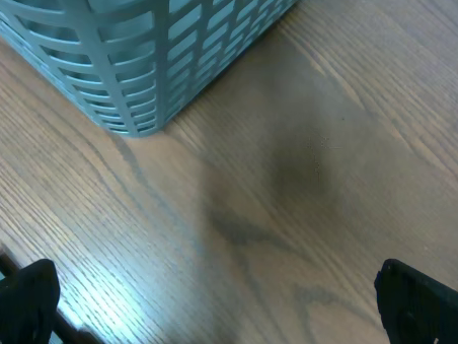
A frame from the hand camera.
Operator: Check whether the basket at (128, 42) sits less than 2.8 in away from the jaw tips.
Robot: nope
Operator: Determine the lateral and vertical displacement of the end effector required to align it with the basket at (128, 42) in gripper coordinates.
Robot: left: 1.6 in and up: 2.2 in
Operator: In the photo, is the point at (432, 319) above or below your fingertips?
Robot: below
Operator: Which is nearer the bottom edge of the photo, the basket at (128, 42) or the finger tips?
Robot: the finger tips
